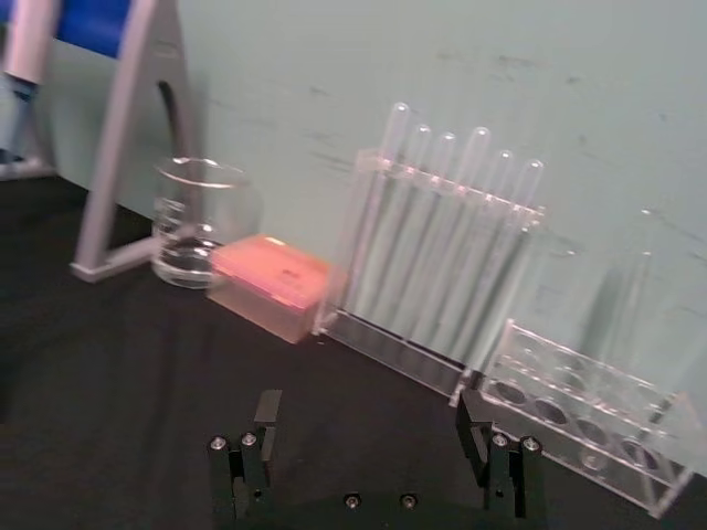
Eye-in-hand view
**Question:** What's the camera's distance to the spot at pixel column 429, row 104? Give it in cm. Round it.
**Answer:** 39 cm.

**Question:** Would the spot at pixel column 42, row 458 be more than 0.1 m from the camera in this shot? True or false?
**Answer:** True.

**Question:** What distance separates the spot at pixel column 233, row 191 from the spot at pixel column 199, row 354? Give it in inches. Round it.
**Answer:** 6 in.

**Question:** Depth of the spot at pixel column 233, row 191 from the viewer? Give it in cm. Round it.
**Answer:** 42 cm.

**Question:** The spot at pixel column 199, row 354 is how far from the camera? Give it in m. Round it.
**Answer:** 0.37 m.

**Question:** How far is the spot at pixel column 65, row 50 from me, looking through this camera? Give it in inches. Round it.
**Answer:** 22 in.

